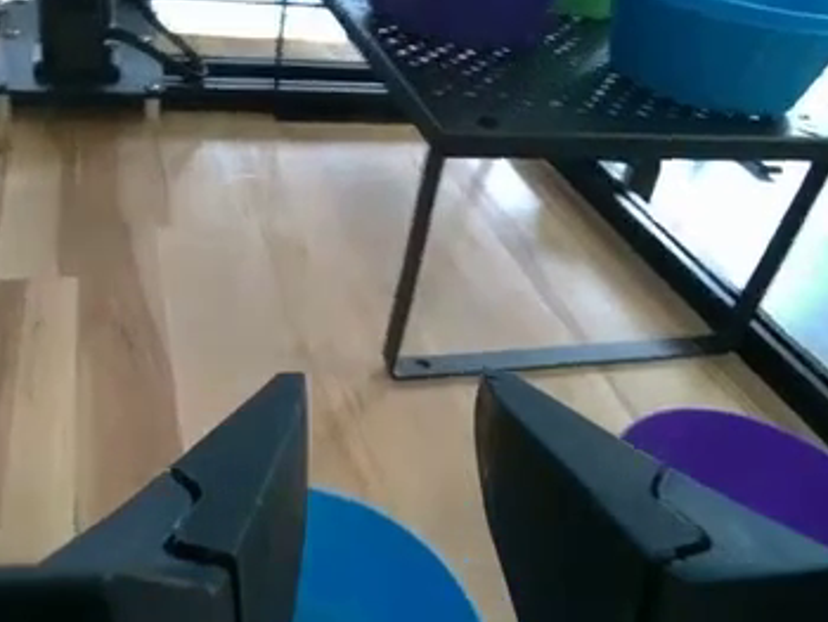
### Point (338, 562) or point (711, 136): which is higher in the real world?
point (711, 136)

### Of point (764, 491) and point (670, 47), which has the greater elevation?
point (670, 47)

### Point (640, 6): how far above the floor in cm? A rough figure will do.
about 17 cm

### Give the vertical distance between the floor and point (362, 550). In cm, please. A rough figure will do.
about 4 cm

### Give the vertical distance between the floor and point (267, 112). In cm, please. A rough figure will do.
about 0 cm

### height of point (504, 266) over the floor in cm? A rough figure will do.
about 0 cm

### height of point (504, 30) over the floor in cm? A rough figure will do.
about 15 cm

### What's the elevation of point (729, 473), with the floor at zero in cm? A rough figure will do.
about 2 cm

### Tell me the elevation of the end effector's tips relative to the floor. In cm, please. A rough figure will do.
about 18 cm

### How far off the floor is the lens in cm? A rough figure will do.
about 26 cm

